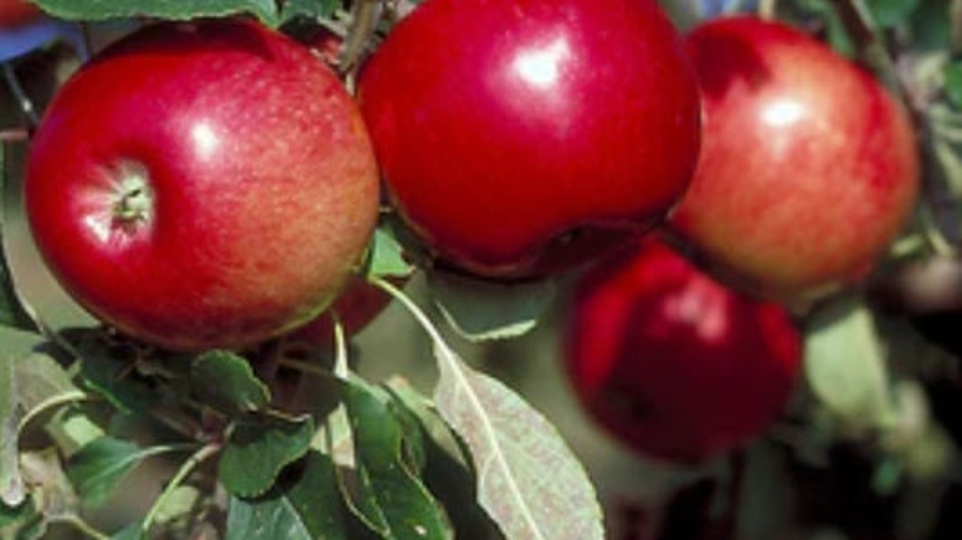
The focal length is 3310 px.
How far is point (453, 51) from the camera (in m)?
0.673
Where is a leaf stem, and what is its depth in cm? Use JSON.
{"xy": [410, 309], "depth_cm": 70.1}
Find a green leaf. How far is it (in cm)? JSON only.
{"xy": [849, 365], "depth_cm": 97.2}
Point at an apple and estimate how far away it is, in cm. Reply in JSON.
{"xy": [203, 185], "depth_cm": 65.3}
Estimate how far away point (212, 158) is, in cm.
65.3
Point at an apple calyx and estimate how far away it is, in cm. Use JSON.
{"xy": [130, 199], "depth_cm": 65.8}
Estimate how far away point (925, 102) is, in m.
0.965
